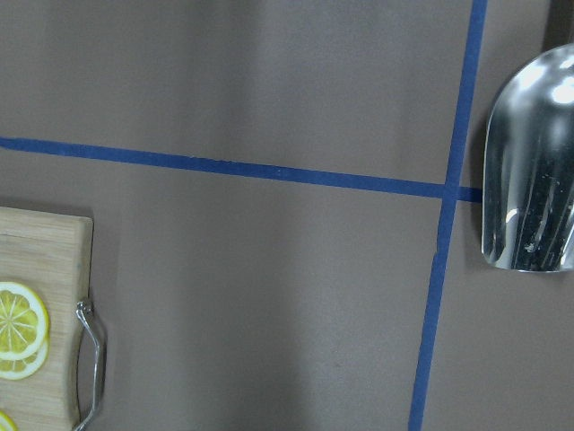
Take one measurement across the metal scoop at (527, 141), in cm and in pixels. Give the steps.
Actual size ≈ 13.3 cm
Edge pixels: (527, 65), (527, 270)
Size in pixels = 270 - 65 = 205 px
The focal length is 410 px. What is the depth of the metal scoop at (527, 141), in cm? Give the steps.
Depth = focal length * actual size / size in pixels = 410 * 13.3 / 205 = 26.6 cm
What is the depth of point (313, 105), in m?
0.29
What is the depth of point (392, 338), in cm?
30.0
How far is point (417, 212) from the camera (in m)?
0.29
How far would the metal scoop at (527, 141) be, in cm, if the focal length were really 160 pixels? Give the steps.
Depth = focal length * actual size / size in pixels = 160 * 13.3 / 205 = 10.4 cm
